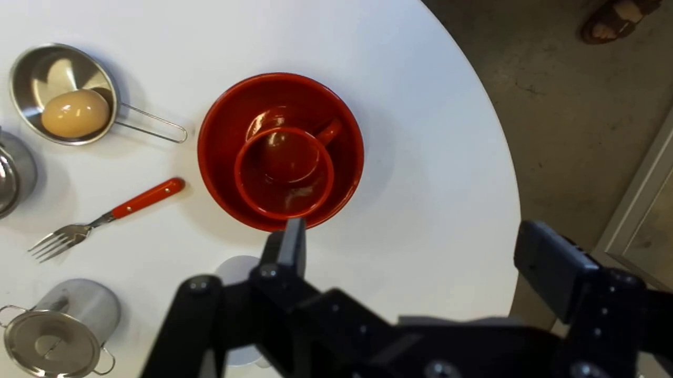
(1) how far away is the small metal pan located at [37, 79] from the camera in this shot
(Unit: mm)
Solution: 385 mm
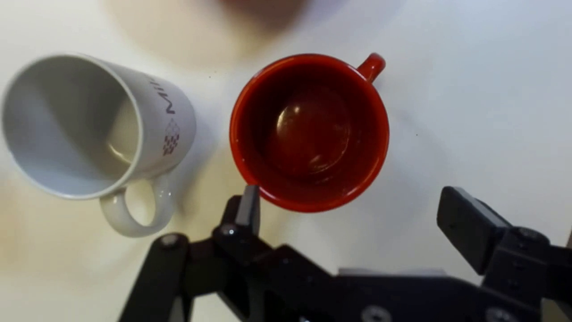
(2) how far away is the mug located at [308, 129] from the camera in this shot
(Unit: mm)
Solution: 266 mm
